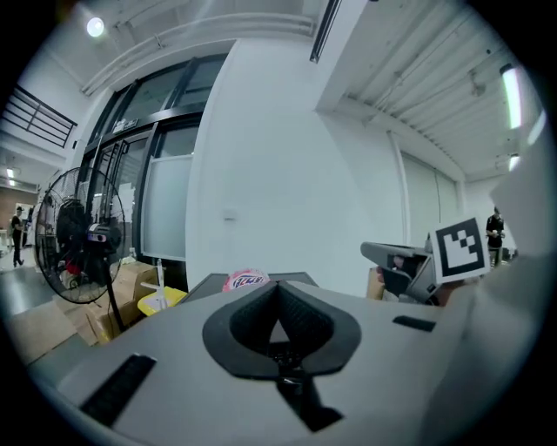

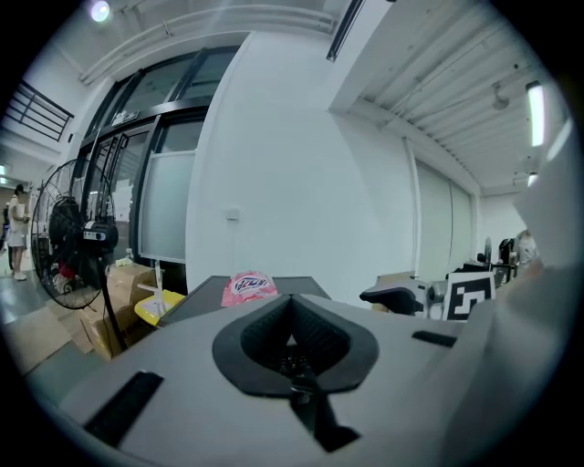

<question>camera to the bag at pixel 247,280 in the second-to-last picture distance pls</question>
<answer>54.3 centimetres</answer>
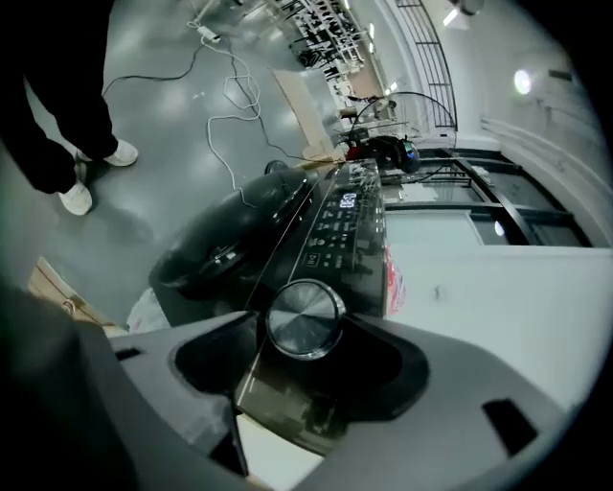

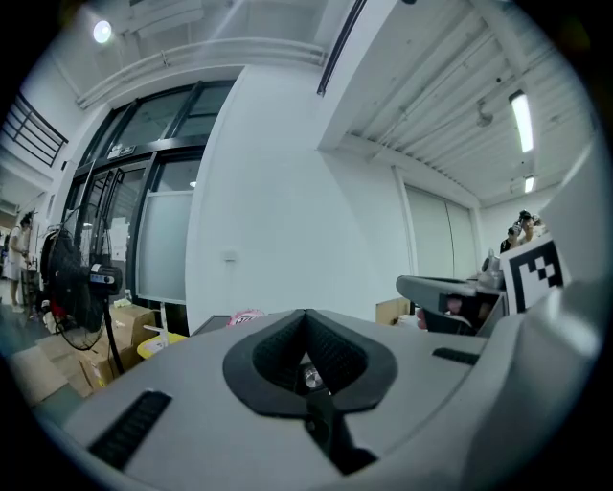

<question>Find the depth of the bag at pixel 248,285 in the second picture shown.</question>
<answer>52.5 centimetres</answer>
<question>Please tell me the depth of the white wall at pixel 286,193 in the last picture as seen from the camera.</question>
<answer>125.5 centimetres</answer>
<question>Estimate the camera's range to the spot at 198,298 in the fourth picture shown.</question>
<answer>94.0 centimetres</answer>
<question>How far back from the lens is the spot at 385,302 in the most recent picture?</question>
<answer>132.4 centimetres</answer>
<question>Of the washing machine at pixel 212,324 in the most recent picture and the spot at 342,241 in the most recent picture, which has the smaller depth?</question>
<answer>The washing machine at pixel 212,324 in the most recent picture</answer>
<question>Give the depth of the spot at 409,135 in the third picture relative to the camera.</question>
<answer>278.5 centimetres</answer>
